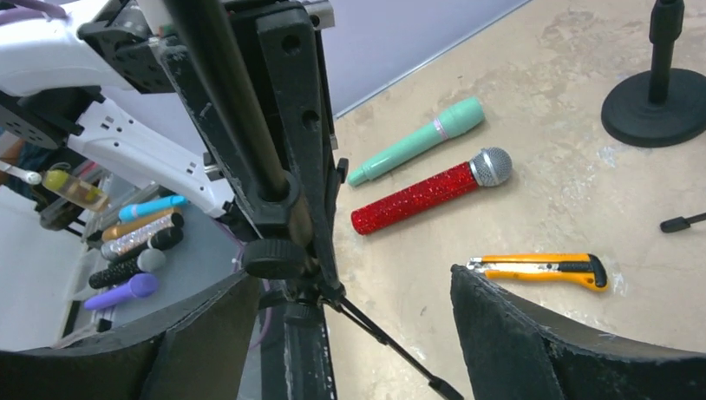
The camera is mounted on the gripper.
- I'd like the distance from the camera to point column 429, row 151. A rough figure will do. Tell me briefly.
- Point column 429, row 151 sits about 594 mm away.
- What is the distance between the camera and point column 245, row 29? A rough figure will do. Tell me briefly.
- About 156 mm.
- Estimate the camera's range to point column 427, row 140. A rough figure will do. Tell me briefly.
- Somewhere near 571 mm.
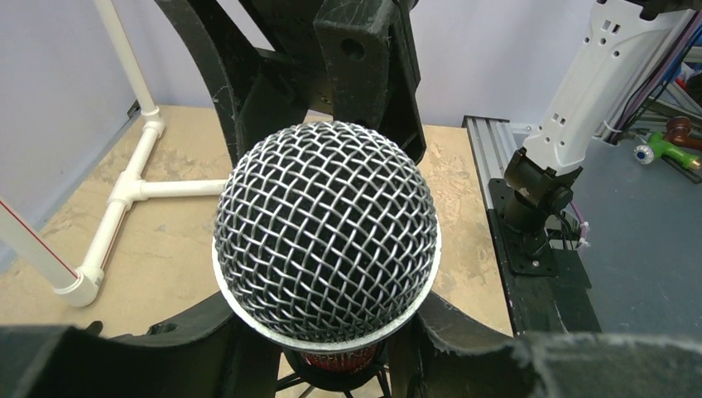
- I'd like the distance from the camera to point column 425, row 19. A rough figure will do. Tell me briefly.
- Point column 425, row 19 sits about 651 mm away.
- What is the distance between the camera and point column 473, row 336? A rough figure will do. Tell me briefly.
- About 68 mm.
- Estimate the camera's range to point column 64, row 31. A rough figure will do. Tell me briefly.
- Somewhere near 592 mm.
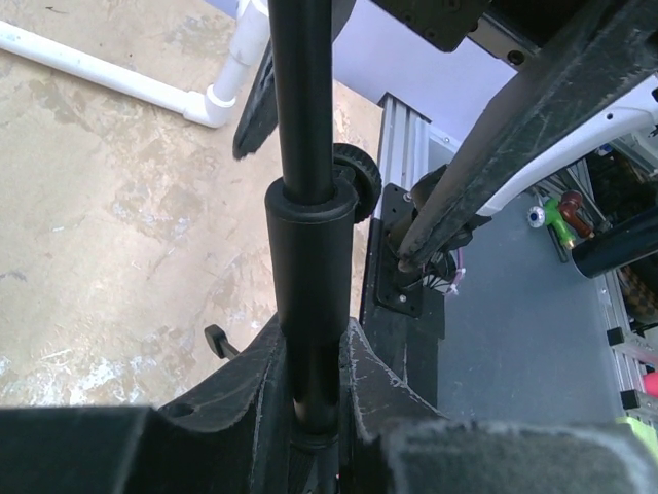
- I'd like the distance from the camera to point column 608, row 411. A rough figure will do. Tell me briefly.
- Point column 608, row 411 sits about 681 mm away.
- What is the distance between the camera and point column 267, row 124? A rough figure will do. Tell me briefly.
- About 125 mm.
- Estimate the camera's range to point column 352, row 203. A rough figure will do. Tell me briefly.
- Somewhere near 91 mm.
